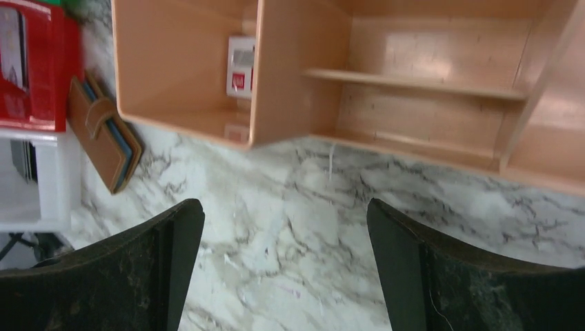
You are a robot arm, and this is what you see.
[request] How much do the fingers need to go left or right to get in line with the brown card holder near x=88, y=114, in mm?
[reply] 190 to the left
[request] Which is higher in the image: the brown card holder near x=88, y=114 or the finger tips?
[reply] the brown card holder near x=88, y=114
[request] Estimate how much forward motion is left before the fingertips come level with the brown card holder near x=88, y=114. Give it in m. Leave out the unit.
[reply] 0.138
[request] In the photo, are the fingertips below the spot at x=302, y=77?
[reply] yes
